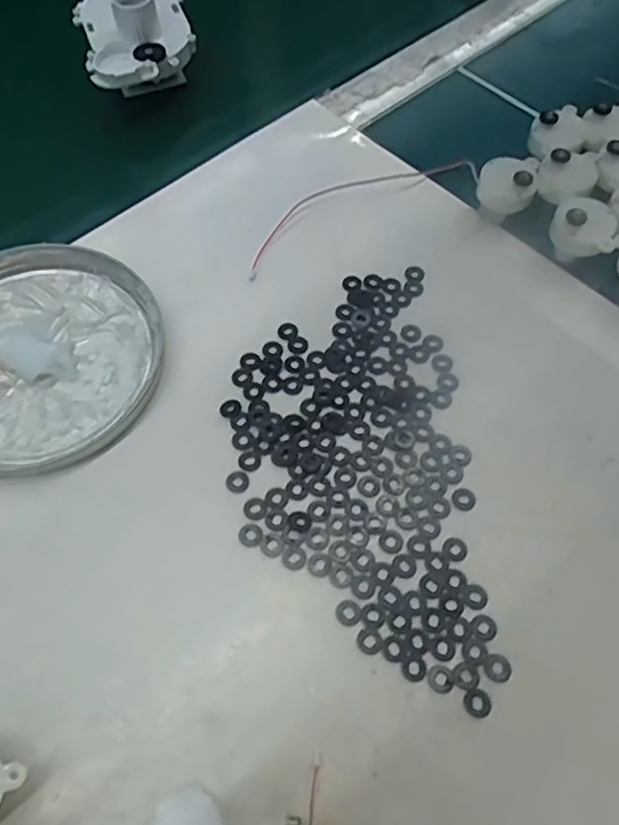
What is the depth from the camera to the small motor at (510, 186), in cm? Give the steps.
Opposite edges: (499, 156), (499, 224)
True size across the view ≈ 3.8 cm
Apparent size = 224 - 156 = 68 px
Focal length ≈ 610 px
Depth = focal length · true size / apparent size = 610 · 3.8 / 68 = 34.1 cm
